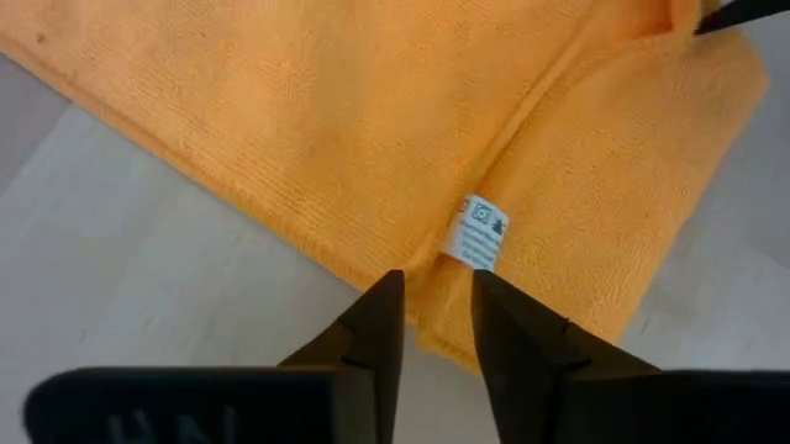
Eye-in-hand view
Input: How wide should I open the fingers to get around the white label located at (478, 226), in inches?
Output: I'd say 0.6 inches.
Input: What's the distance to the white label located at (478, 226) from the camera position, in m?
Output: Close to 0.124 metres.
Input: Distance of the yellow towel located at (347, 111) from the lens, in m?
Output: That's 0.142 metres.
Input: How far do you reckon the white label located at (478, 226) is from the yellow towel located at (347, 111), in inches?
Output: I'd say 2.4 inches.
